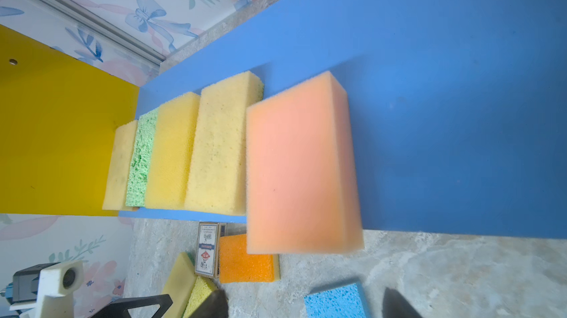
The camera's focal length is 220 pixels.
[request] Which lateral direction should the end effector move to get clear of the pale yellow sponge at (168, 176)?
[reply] Right
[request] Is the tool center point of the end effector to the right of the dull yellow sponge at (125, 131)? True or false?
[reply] True
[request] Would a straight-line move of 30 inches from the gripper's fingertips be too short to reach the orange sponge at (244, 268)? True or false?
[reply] False
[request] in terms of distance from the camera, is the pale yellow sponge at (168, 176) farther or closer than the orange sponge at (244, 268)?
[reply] Closer
